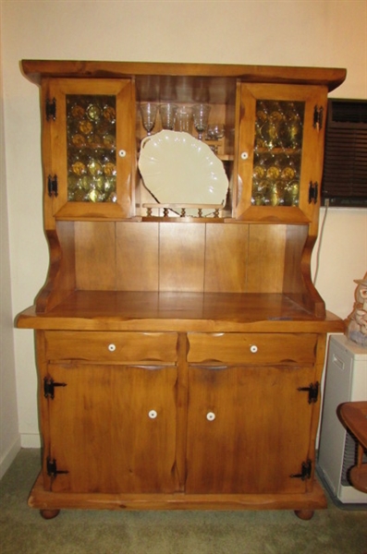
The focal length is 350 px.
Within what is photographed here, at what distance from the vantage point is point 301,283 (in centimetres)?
153

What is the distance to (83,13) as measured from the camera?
1645 millimetres

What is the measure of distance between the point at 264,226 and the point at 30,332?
136cm

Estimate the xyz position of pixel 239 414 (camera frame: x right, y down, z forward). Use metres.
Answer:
(0.23, 0.56, 1.40)

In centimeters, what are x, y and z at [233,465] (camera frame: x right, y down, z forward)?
(21, 78, 142)

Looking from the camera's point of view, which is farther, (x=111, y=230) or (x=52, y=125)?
(x=111, y=230)

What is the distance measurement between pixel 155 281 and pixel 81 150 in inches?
27.7

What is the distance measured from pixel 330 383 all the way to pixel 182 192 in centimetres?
120

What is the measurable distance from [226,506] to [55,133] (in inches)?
65.8

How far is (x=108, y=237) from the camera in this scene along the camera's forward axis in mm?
1748

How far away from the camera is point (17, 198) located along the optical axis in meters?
1.75

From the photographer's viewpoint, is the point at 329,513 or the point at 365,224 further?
the point at 365,224

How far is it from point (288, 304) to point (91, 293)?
3.13ft

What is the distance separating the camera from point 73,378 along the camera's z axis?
1.37 metres

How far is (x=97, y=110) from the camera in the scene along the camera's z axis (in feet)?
4.61

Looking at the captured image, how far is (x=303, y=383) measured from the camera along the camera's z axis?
1.40 metres

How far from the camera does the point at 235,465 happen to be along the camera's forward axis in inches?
56.1

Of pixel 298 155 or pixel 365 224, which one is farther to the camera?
pixel 365 224

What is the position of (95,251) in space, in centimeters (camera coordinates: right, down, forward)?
(-45, -13, 175)

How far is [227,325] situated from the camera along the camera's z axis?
133 centimetres

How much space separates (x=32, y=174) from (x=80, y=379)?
3.47 feet
